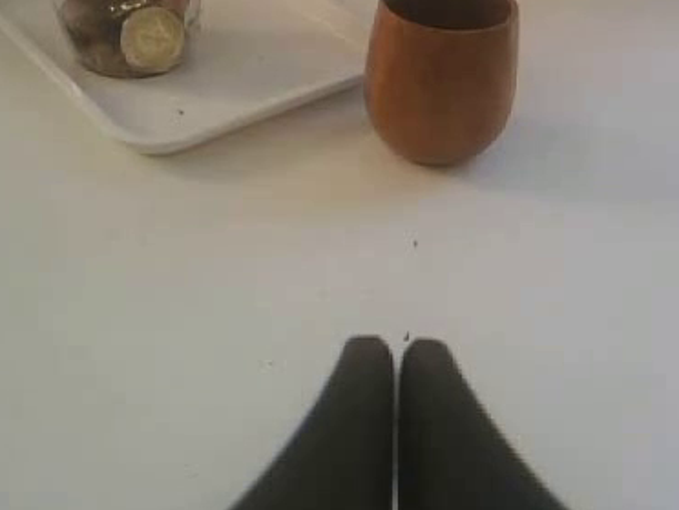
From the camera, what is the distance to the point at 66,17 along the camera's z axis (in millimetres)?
476

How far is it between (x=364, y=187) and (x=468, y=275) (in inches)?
2.98

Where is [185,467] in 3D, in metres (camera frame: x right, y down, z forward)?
(-0.050, 0.068, 0.302)

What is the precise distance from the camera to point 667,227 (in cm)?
40.9

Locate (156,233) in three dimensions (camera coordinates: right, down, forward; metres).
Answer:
(-0.079, -0.010, 0.394)

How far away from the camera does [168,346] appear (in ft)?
1.12

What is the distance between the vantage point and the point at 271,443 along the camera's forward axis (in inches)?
12.20

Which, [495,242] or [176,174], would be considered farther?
[176,174]

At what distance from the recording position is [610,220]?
1.354 feet

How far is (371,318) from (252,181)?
4.16 inches

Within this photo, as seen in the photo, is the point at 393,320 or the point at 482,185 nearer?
the point at 393,320

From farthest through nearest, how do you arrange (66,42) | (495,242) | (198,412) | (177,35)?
(66,42)
(177,35)
(495,242)
(198,412)

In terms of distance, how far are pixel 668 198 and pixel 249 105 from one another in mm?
220

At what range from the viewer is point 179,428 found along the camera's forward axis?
0.31 m

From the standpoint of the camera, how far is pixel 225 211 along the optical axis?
40.7 cm

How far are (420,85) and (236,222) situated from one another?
4.05 inches

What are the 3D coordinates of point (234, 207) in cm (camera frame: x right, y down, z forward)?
(-4.7, -2.2, 41.0)

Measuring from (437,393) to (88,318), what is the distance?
0.27 meters

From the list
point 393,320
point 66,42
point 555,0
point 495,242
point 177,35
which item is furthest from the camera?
point 555,0

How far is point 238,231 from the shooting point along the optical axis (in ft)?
1.30

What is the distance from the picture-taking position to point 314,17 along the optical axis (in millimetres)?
561

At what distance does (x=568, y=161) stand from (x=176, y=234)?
0.20 m
